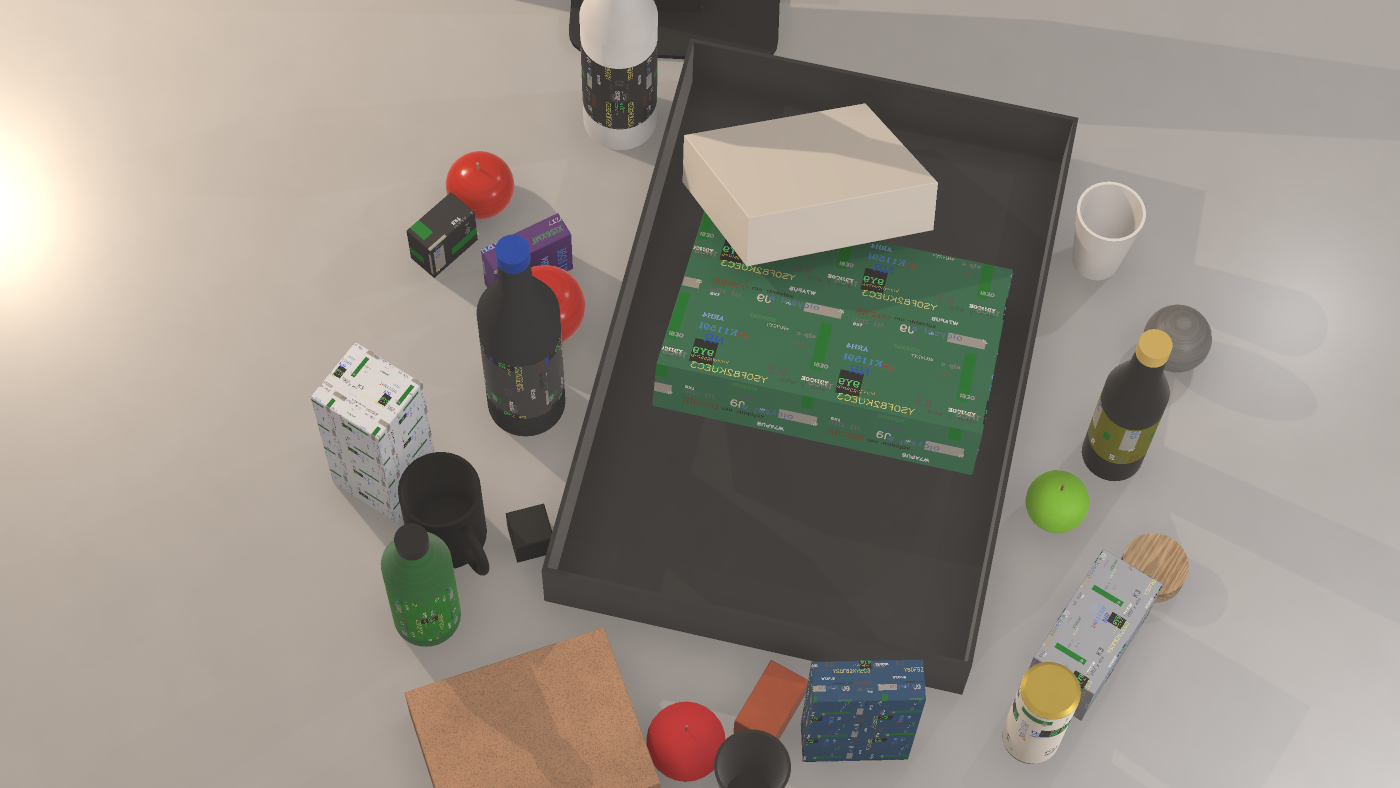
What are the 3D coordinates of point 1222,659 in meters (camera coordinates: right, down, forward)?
(0.489, 0.248, 2.369)

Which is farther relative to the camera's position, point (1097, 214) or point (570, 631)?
point (1097, 214)

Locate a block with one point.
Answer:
[772, 701]

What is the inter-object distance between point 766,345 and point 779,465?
0.130 meters

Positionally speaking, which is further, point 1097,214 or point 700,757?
point 1097,214

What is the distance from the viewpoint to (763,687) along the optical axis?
7.578 ft

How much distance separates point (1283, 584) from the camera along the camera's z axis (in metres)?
2.404

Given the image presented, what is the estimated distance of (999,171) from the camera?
259.6 centimetres

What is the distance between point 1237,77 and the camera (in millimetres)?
2656

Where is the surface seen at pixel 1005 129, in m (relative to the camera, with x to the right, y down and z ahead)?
(0.312, -0.270, 2.582)

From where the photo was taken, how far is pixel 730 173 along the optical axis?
2449mm

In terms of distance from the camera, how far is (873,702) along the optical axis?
7.129 ft

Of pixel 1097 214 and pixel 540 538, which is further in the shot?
pixel 1097 214

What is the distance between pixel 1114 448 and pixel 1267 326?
0.834 ft

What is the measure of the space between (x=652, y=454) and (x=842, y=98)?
1.436ft

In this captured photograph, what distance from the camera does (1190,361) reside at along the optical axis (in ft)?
8.061

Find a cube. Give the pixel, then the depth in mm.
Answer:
[529,532], 2371 mm

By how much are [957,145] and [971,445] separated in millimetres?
402

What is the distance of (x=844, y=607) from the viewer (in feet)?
7.811
